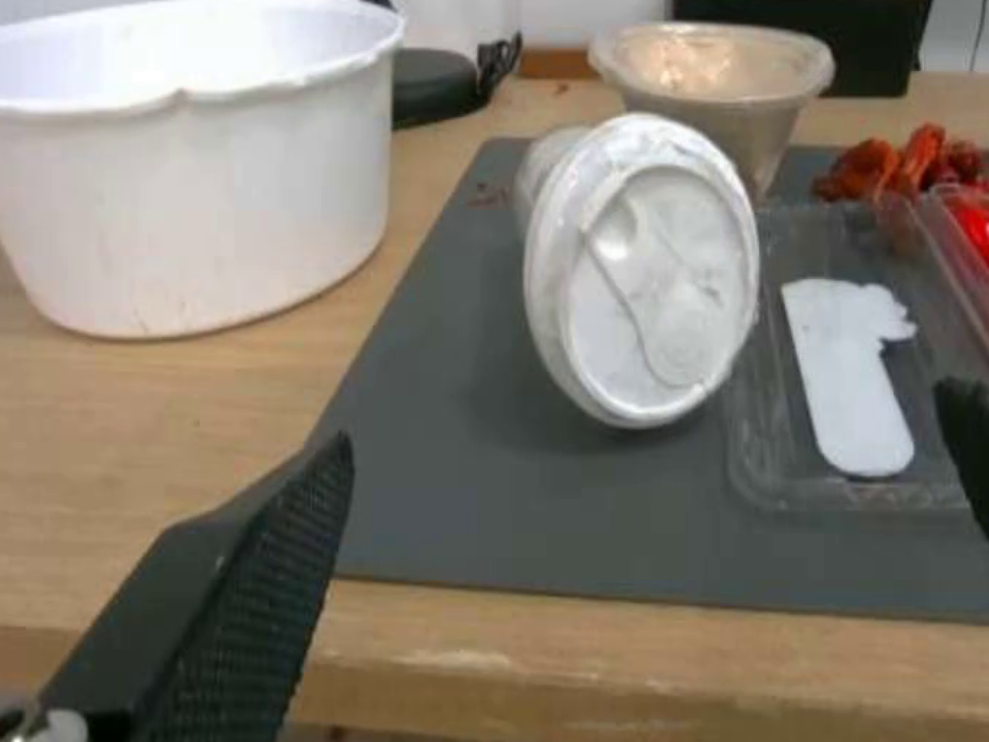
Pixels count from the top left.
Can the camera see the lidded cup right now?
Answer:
Yes.
